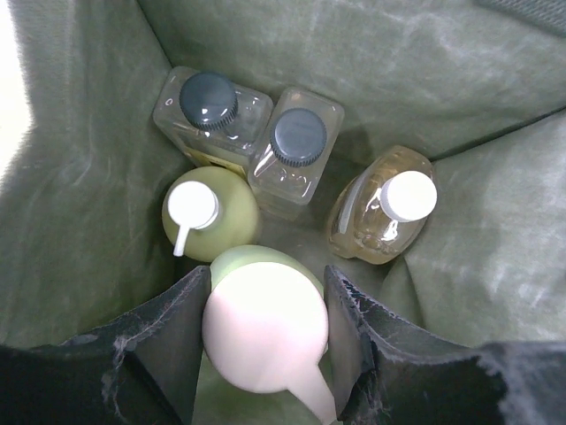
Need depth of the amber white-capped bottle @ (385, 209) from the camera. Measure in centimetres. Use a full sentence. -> The depth of the amber white-capped bottle @ (385, 209) is 22.6 centimetres.
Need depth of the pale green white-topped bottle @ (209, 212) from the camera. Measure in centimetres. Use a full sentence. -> The depth of the pale green white-topped bottle @ (209, 212) is 22.3 centimetres.
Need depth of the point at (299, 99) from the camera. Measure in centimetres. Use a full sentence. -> The depth of the point at (299, 99) is 23.3 centimetres.
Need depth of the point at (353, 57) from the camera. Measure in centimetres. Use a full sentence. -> The depth of the point at (353, 57) is 19.8 centimetres.
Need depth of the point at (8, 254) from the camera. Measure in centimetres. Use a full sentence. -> The depth of the point at (8, 254) is 11.9 centimetres.
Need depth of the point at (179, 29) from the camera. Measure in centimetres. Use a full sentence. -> The depth of the point at (179, 29) is 20.4 centimetres.
